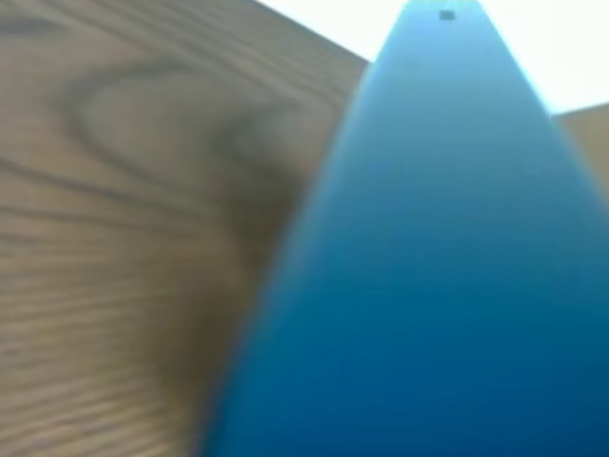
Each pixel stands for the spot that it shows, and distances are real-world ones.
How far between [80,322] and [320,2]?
301mm

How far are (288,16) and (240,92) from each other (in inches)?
4.15

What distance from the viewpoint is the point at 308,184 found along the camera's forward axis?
1.591 ft

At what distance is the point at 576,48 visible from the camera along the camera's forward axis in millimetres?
655

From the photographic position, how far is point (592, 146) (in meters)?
0.90

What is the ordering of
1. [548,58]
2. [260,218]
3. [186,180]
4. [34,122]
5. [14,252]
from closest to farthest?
[14,252], [34,122], [186,180], [260,218], [548,58]

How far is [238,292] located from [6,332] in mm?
143

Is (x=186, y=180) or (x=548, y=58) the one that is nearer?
(x=186, y=180)

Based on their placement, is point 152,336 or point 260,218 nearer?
point 152,336

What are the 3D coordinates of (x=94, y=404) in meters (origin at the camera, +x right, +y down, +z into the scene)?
(-0.087, 0.075, 0.294)

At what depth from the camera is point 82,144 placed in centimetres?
31.7

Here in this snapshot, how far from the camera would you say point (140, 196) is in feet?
1.12

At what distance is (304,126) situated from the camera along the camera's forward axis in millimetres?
494

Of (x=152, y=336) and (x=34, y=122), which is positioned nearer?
(x=34, y=122)

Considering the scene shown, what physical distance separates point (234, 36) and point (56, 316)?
0.734 feet

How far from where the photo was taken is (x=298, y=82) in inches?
19.57

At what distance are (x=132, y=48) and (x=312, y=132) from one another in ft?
0.57

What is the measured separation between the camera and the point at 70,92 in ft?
1.04

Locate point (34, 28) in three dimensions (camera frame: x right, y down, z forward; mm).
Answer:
(-112, -85, 308)

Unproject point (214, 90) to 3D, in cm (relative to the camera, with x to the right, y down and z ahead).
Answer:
(-5.1, -8.1, 40.8)

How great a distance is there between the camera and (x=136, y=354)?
319 mm

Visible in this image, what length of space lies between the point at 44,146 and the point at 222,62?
0.491 feet

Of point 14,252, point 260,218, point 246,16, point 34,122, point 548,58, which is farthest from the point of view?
point 548,58
